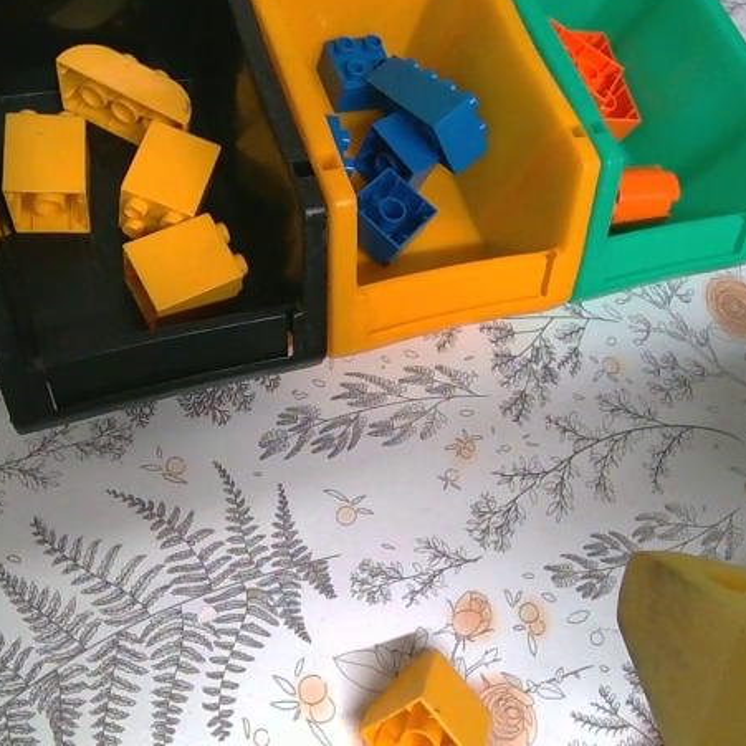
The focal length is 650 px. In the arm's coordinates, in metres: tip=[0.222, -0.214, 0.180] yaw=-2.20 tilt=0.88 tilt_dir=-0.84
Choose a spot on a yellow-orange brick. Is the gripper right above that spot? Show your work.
Yellow-orange brick: at (422, 710)
Going straight down, the gripper lands at: (195, 608)
Offset right in the picture ≈ 0.081 m
Offset up in the picture ≈ -0.035 m
Picture right, in the arm's axes = (cos(yaw), sin(yaw)) = (cos(-2.20), sin(-2.20)) = (-0.589, -0.808)
Picture up, in the arm's axes = (-sin(yaw), cos(yaw)) = (0.808, -0.589)
Move = offset right × picture right + offset up × picture up = 0.081 × (-0.589, -0.808) + (-0.035) × (0.808, -0.589) = (-0.076, -0.045) m
Target = tip + move = (0.222, -0.214) + (-0.076, -0.045) = (0.146, -0.259) m
Distance to move = √((-0.076)² + (-0.045)²) = 0.088 m
Lined up (within 0.02 m)? 0.088 ≥ 0.02, so no
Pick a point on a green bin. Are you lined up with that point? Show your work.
Green bin: at (680, 240)
Going straight down, the gripper lands at: (195, 608)
Offset right in the picture ≈ 0.218 m
Offset up in the picture ≈ 0.159 m
Picture right, in the arm's axes = (cos(yaw), sin(yaw)) = (cos(-2.20), sin(-2.20)) = (-0.589, -0.808)
Picture up, in the arm's axes = (-sin(yaw), cos(yaw)) = (0.808, -0.589)
Move = offset right × picture right + offset up × picture up = 0.218 × (-0.589, -0.808) + 0.159 × (0.808, -0.589) = (0.000, -0.270) m
Target = tip + move = (0.222, -0.214) + (0.000, -0.270) = (0.222, -0.484) m
Distance to move = √(0.000² + (-0.270)²) = 0.270 m
Lined up (within 0.02 m)? 0.270 ≥ 0.02, so no
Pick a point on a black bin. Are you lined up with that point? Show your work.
Black bin: at (149, 366)
Going straight down, the gripper lands at: (195, 608)
Offset right in the picture ≈ -0.024 m
Offset up in the picture ≈ 0.082 m
Picture right, in the arm's axes = (cos(yaw), sin(yaw)) = (cos(-2.20), sin(-2.20)) = (-0.589, -0.808)
Picture up, in the arm's axes = (-sin(yaw), cos(yaw)) = (0.808, -0.589)
Move = offset right × picture right + offset up × picture up = -0.024 × (-0.589, -0.808) + 0.082 × (0.808, -0.589) = (0.080, -0.029) m
Target = tip + move = (0.222, -0.214) + (0.080, -0.029) = (0.302, -0.243) m
Distance to move = √(0.080² + (-0.029)²) = 0.085 m
Lined up (within 0.02 m)? 0.085 ≥ 0.02, so no
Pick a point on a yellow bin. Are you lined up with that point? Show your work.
Yellow bin: at (463, 291)
Going straight down, the gripper lands at: (195, 608)
Offset right in the picture ≈ 0.102 m
Offset up in the picture ≈ 0.121 m
Picture right, in the arm's axes = (cos(yaw), sin(yaw)) = (cos(-2.20), sin(-2.20)) = (-0.589, -0.808)
Picture up, in the arm's axes = (-sin(yaw), cos(yaw)) = (0.808, -0.589)
Move = offset right × picture right + offset up × picture up = 0.102 × (-0.589, -0.808) + 0.121 × (0.808, -0.589) = (0.038, -0.154) m
Target = tip + move = (0.222, -0.214) + (0.038, -0.154) = (0.260, -0.368) m
Distance to move = √(0.038² + (-0.154)²) = 0.159 m
Lined up (within 0.02 m)? 0.159 ≥ 0.02, so no
